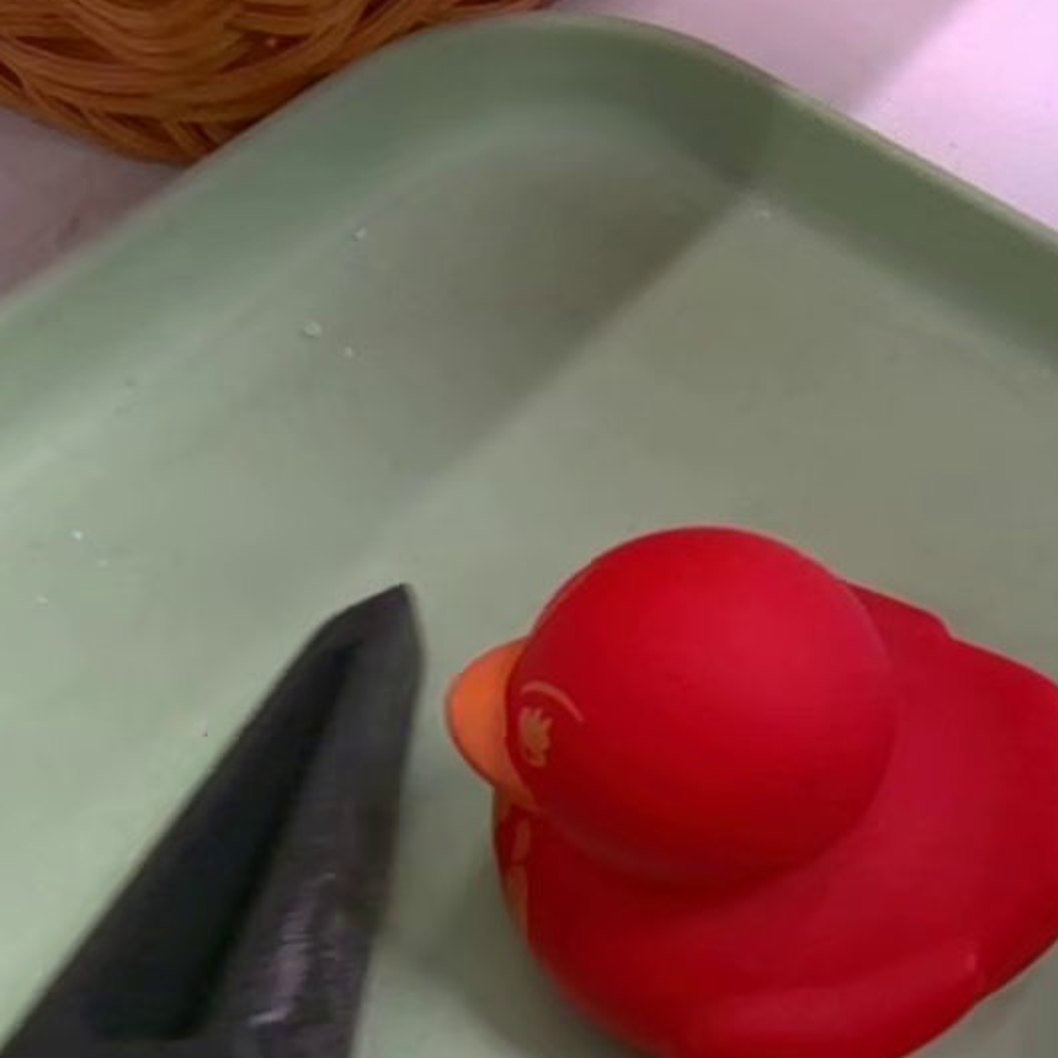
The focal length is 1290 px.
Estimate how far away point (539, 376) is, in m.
0.151
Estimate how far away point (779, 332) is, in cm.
15.9
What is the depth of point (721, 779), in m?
0.084
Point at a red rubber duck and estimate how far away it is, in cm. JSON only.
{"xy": [803, 785], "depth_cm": 8.6}
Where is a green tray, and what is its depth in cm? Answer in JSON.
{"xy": [553, 306], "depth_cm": 15.7}
